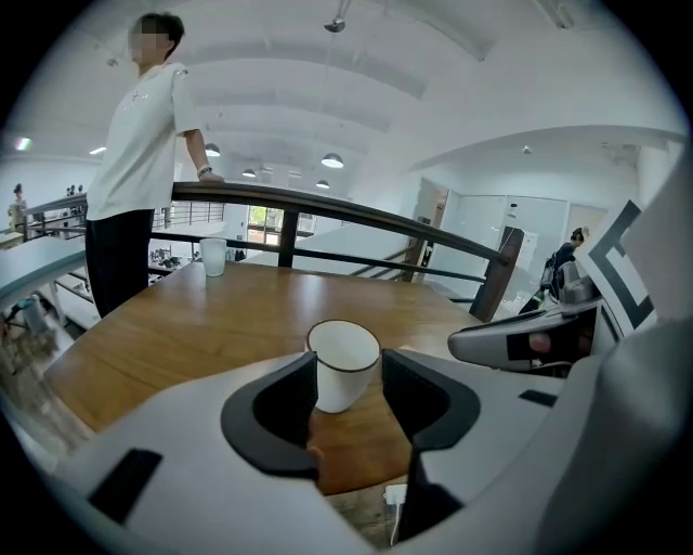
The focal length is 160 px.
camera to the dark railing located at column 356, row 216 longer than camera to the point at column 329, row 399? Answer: Yes.
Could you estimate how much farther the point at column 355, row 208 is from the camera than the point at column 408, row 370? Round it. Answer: 0.57 metres.
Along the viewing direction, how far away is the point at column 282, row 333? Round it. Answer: 0.27 metres.
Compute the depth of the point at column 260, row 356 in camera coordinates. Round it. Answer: 0.21 metres.
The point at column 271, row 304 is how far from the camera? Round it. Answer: 0.35 metres.
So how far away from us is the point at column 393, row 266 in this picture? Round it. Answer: 0.81 metres.
